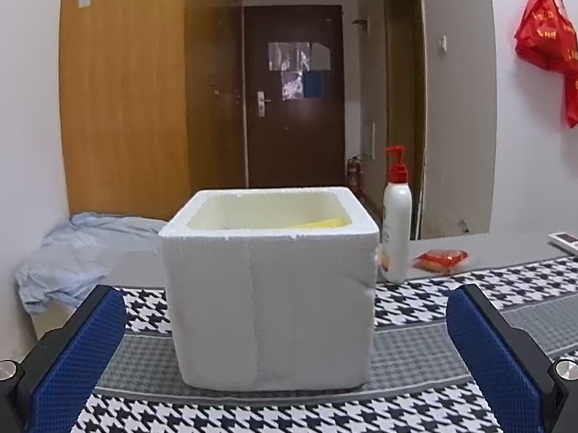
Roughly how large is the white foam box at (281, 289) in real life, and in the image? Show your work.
Actual span ≈ 17.2 cm
Edges: (167, 292), (375, 287)
Apparent span = √((375 - 167)² + (292 - 287)²) = 208 px
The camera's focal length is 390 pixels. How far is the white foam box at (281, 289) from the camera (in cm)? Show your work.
Depth = focal length · actual span / apparent span = 390 · 17.2 / 208 = 32.2 cm
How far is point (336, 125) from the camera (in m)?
4.041
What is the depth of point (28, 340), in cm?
112.4
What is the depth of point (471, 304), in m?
0.096
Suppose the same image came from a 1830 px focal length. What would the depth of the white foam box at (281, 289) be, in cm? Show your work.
Depth = focal length · actual span / apparent span = 1830 · 17.2 / 208 = 151.3 cm
